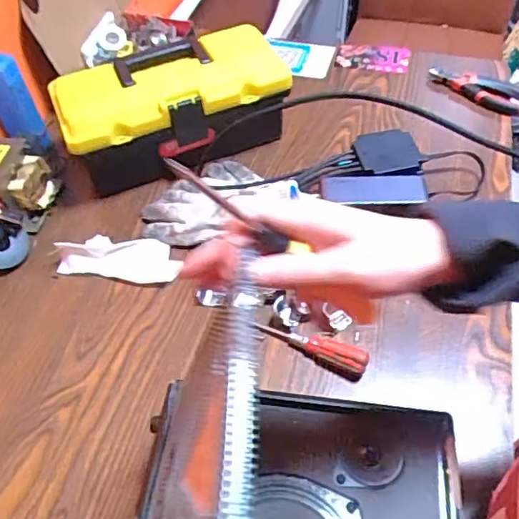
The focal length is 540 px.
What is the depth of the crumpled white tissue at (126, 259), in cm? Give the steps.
Edge pixels: (59, 254), (182, 263)
Real size ~ 14.8 cm
Size in pixels = sqrt((182 - 59)**2 + (263 - 254)**2) = 123 px
Depth = focal length * real size / size in pixels = 540 * 14.8 / 123 = 65.0 cm
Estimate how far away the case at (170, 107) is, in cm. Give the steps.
Edge pixels: (63, 143), (288, 69)
Real size ~ 31.8 cm
Size in pixels = sqrt((288 - 63)**2 + (143 - 69)**2) = 237 px
Depth = focal length * real size / size in pixels = 540 * 31.8 / 237 = 72.5 cm
